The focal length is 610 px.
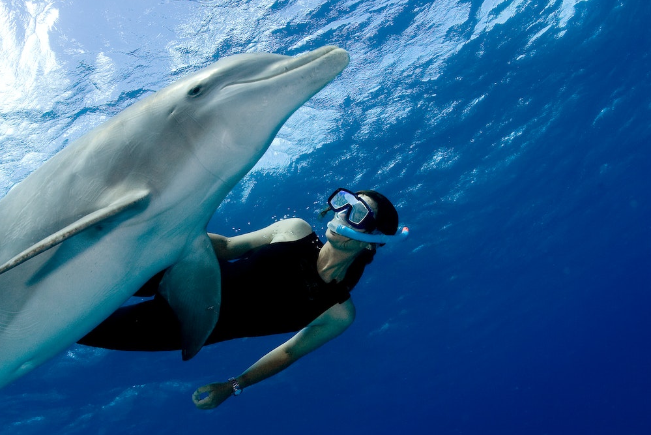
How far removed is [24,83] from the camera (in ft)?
30.4

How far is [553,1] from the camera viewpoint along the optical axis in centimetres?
1249

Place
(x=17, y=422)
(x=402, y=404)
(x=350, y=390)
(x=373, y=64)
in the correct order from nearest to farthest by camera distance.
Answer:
(x=373, y=64), (x=17, y=422), (x=350, y=390), (x=402, y=404)

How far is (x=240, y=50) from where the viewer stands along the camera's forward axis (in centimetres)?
1023

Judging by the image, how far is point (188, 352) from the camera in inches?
125

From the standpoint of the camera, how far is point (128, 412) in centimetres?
2303

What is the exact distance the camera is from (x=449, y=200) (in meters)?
17.5

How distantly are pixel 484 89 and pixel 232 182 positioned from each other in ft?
40.1

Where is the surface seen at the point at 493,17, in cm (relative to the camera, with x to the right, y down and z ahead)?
(316, -381, 1203)

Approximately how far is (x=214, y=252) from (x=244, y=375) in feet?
3.46

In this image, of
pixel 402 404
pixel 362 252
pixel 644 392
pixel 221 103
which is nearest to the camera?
pixel 221 103

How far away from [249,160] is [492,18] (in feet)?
35.2

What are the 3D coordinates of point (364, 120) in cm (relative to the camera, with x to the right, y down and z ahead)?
(78, -202, 1298)

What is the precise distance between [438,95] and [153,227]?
11.6m

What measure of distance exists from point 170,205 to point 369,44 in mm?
9281

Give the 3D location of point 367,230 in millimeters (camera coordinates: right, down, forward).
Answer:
(215, 70, 3282)

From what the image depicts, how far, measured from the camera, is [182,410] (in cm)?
2443

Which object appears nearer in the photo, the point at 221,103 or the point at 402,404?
the point at 221,103

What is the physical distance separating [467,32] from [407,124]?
2423 mm

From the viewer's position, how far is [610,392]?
48.9m

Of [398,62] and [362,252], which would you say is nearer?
[362,252]

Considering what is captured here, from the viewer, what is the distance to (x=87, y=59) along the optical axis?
366 inches

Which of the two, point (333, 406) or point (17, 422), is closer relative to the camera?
point (17, 422)
